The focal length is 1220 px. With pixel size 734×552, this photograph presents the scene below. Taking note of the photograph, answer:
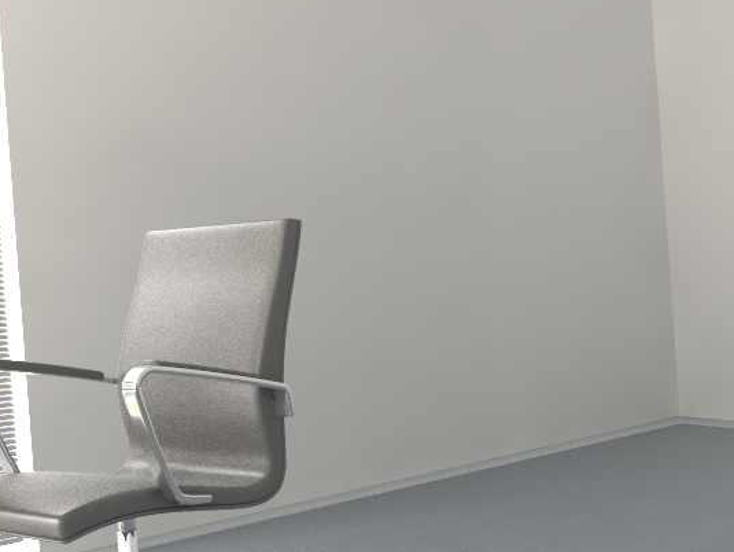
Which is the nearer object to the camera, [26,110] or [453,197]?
[26,110]

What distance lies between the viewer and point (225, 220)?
446 cm

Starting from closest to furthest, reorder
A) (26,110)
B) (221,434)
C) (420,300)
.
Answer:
(221,434) → (26,110) → (420,300)

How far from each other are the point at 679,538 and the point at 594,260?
201 centimetres

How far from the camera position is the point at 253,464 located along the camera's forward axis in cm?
265

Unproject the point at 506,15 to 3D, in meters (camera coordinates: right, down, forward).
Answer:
(0.61, -1.13, 5.22)

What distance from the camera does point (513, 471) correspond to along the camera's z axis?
195 inches

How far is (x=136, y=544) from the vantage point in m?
2.63

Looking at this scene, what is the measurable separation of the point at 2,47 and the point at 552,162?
7.89ft

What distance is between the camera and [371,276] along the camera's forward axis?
480 centimetres

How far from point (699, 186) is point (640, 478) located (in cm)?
163

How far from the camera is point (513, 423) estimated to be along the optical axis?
5.20 meters

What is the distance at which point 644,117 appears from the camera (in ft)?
18.7

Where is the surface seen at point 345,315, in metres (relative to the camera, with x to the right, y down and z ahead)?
(-0.08, 0.15, 4.73)

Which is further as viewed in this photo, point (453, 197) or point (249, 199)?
point (453, 197)

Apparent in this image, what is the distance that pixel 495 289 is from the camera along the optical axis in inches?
203

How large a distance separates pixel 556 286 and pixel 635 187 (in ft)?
2.30

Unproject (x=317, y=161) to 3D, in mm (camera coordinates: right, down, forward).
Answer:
(-186, -437, 4675)

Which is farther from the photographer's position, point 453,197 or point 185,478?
point 453,197

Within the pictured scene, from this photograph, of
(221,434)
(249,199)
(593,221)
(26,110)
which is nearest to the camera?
(221,434)

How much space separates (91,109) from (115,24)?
31 cm

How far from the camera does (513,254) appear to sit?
522 cm

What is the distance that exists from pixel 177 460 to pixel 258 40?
2.15 meters
